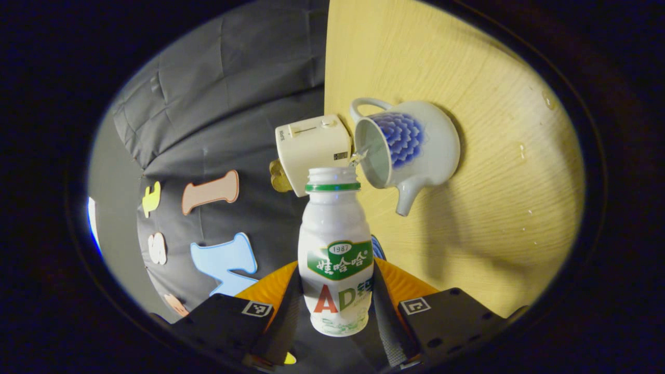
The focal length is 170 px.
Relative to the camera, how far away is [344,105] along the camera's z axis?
334 mm

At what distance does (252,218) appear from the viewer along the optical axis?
52.2 centimetres

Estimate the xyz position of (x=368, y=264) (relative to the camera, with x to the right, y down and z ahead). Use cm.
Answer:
(2.7, 6.2, 11.0)

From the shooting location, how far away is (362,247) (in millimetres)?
107

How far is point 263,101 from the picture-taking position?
472 mm

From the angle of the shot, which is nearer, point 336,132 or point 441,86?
point 441,86

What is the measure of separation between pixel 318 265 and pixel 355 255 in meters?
0.03

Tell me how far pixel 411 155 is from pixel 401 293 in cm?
11.1

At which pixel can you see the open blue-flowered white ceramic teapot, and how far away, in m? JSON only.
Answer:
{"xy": [411, 143], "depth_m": 0.111}

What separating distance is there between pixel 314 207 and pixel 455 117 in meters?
0.15

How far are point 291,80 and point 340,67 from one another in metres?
0.31

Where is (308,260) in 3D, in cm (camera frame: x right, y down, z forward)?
(-1.7, 5.5, 10.4)

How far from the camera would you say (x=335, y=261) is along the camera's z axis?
99mm

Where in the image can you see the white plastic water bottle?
(337,243)

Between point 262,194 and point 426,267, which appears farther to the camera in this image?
point 262,194

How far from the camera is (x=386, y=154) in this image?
121mm

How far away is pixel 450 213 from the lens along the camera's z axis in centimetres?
15.6

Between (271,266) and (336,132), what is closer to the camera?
(336,132)

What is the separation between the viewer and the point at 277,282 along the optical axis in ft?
0.32
